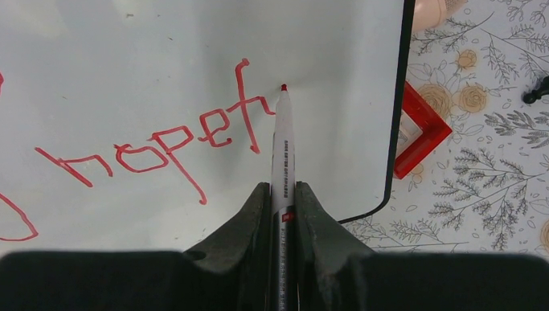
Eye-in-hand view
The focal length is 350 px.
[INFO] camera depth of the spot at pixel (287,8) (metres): 0.157
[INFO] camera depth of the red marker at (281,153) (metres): 0.154
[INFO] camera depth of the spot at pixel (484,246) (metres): 0.334
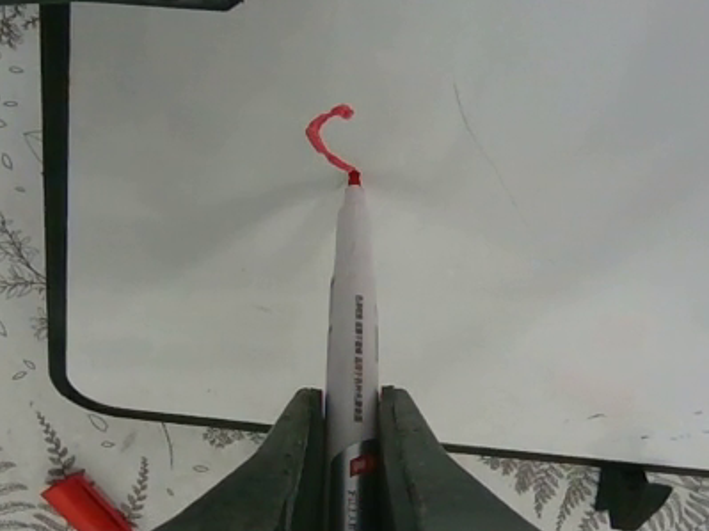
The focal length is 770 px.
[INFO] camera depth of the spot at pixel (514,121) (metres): 0.182
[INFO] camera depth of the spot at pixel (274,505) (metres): 0.087
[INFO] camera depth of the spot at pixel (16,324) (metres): 0.287
